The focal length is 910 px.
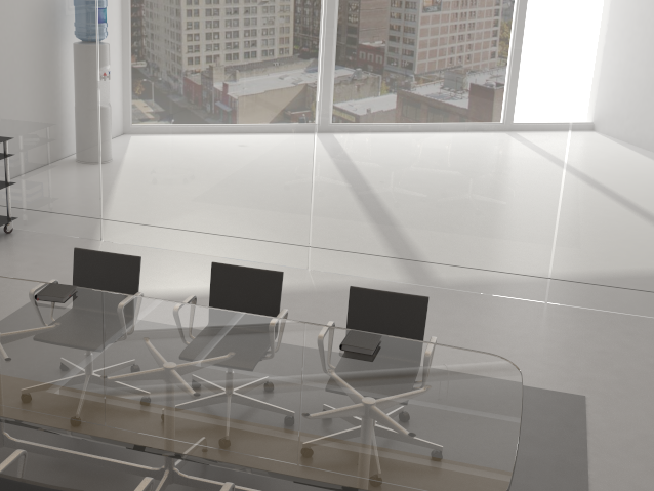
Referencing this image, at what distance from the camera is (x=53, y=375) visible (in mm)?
3845

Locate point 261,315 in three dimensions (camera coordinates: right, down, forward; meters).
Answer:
(-0.33, 0.35, 4.62)

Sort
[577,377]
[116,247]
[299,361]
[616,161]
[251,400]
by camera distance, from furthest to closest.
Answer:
[116,247], [616,161], [577,377], [299,361], [251,400]

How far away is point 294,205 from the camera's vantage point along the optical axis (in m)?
7.32

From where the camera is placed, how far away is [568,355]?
242 inches

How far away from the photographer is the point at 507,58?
21.6 feet

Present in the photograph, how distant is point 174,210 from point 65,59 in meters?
1.55

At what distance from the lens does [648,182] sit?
21.7 feet

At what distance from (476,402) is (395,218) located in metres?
3.39

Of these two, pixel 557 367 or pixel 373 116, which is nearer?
pixel 557 367

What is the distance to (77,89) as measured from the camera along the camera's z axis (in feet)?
24.6

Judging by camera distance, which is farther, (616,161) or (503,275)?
(503,275)

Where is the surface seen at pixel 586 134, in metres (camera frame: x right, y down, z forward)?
(1.85, -0.79, 6.61)

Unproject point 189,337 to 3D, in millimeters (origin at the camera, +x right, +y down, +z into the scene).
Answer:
(-657, 440, 4303)

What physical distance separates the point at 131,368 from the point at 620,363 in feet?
11.5

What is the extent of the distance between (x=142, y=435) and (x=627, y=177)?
4448 mm

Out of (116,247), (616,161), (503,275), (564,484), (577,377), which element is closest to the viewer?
(564,484)

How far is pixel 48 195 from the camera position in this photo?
7850 millimetres

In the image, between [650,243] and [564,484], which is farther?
[650,243]

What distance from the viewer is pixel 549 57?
6.52m

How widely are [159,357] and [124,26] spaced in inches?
156

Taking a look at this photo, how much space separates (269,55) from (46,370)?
3.79 metres

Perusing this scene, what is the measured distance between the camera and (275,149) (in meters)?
7.22
